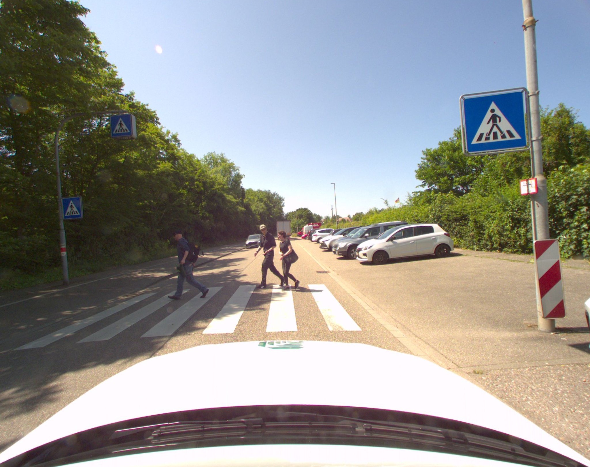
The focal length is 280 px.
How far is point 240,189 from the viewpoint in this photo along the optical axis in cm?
7180

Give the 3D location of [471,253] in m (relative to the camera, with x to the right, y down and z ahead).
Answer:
(7.02, 0.80, 11.75)

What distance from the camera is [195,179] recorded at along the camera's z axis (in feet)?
104

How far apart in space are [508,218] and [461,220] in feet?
11.1

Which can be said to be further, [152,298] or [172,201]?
[172,201]

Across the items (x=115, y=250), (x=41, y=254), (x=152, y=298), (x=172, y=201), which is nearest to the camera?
(x=152, y=298)

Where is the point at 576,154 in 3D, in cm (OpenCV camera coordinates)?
(1233, -344, 1320)

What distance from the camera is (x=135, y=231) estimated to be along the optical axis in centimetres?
1966

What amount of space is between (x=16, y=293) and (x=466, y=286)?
12873 millimetres

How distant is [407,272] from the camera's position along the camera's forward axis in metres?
9.14

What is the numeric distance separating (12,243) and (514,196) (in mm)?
18772

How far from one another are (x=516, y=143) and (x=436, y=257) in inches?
351

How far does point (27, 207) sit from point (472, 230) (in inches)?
753

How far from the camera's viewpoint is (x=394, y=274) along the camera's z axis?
8969 millimetres

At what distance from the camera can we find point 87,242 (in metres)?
14.5

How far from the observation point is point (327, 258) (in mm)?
15698

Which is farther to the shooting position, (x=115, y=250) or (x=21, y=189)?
(x=115, y=250)

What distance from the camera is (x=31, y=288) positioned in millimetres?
9008

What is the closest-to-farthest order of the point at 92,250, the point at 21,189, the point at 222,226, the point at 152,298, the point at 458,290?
the point at 458,290 < the point at 152,298 < the point at 21,189 < the point at 92,250 < the point at 222,226

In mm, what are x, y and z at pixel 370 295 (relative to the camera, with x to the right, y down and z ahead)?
(1773, 1457, 6804)

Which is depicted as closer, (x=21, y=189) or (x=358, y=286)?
(x=358, y=286)

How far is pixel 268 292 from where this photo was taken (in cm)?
750

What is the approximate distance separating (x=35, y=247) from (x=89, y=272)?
2.64 metres
